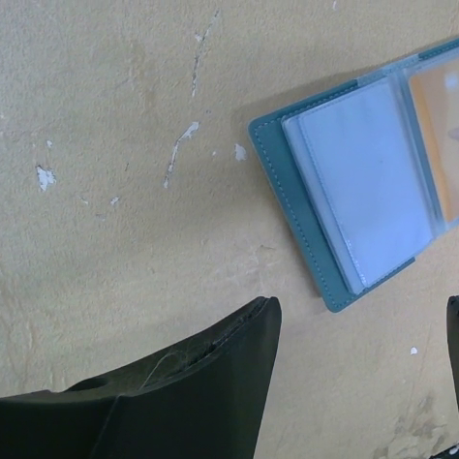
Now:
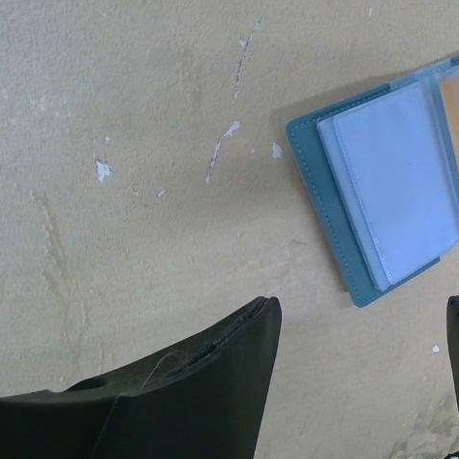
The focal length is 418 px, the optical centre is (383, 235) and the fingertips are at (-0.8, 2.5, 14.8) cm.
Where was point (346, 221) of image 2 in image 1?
[317, 224]
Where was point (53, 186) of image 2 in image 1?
out of view
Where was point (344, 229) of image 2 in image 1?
[314, 232]
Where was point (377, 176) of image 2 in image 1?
[347, 176]
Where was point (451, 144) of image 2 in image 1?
[422, 141]
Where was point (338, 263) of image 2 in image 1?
[310, 268]
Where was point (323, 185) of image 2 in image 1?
[291, 187]
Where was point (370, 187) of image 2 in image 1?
[340, 187]
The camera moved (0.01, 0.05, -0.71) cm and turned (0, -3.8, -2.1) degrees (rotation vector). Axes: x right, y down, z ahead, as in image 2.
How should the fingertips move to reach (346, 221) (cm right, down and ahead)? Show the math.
Match in image 1: (317, 224)
Lens distortion: small
With the camera's turn undone = (317, 224) rotated by (0, 3.8, 2.1) degrees = (346, 222)
Parallax in y = 222 - 221 = 1 px, too small to triangulate
Depth ≈ 20.9 cm
Right of the camera = (x - centre x) · depth / focal length = (346 - 383) · 20.9 / 418 = -1.8 cm
Down from the camera = (y - centre y) · depth / focal length = (221 - 235) · 20.9 / 418 = -0.7 cm
From the fingertips = (right, down, depth) - fingertips = (-1.8, -0.7, 20.9) - (-0.8, 2.5, 14.8) = (-1.0, -3.2, 6.1) cm
Between the fingers? no
